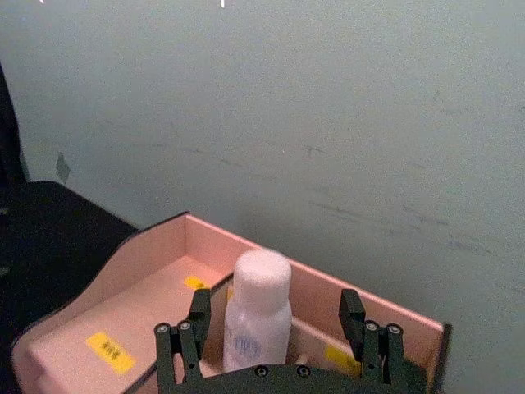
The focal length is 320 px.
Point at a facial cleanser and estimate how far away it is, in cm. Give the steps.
Position in the image: (258, 317)
Edge pixels: (226, 310), (291, 312)
Size in pixels = √((291 - 226)² + (312 - 310)²) = 65 px
True size ≈ 4.2 cm
Distance from the camera = focal length · true size / size in pixels = 320 · 4.2 / 65 = 20.7 cm
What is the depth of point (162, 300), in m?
0.316
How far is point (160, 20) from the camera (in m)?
0.419
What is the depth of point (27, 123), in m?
0.777
